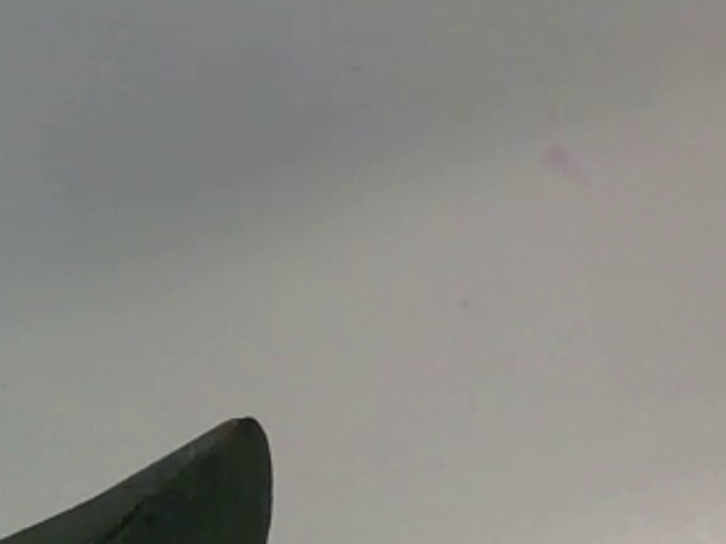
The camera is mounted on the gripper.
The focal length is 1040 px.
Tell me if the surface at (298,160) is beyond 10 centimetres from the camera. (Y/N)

Y

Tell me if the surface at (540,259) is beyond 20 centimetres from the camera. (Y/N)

Y

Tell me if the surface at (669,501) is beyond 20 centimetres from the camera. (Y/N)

Y

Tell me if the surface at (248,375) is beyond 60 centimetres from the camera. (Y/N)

N

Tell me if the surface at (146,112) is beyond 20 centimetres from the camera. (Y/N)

Y

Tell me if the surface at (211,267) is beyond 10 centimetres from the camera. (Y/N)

Y

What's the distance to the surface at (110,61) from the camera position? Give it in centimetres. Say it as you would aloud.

Twenty-eight centimetres

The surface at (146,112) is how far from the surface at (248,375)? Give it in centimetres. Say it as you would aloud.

Seven centimetres

